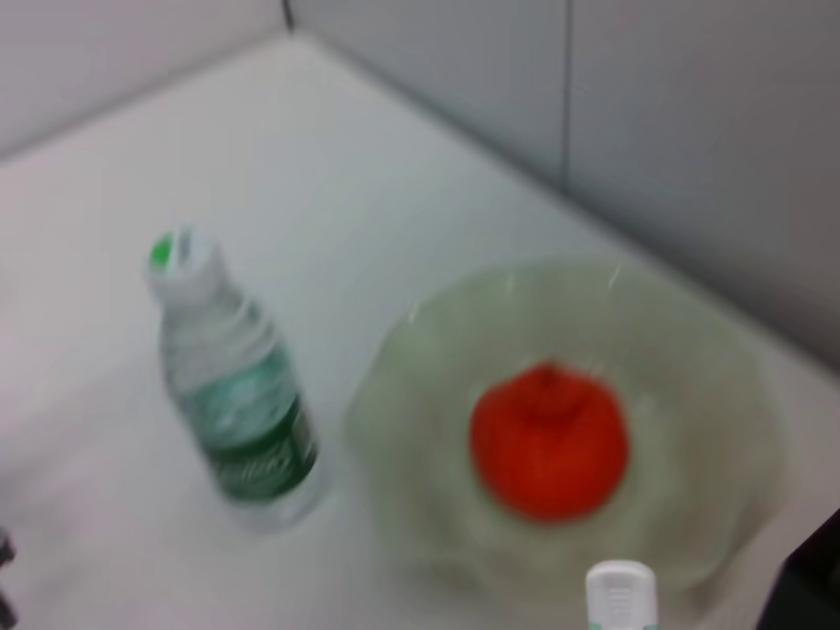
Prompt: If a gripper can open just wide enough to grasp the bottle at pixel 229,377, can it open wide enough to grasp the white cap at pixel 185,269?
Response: yes

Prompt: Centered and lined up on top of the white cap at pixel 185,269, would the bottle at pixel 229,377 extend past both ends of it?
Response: yes

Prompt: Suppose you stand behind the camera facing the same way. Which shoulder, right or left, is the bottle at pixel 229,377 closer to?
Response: left

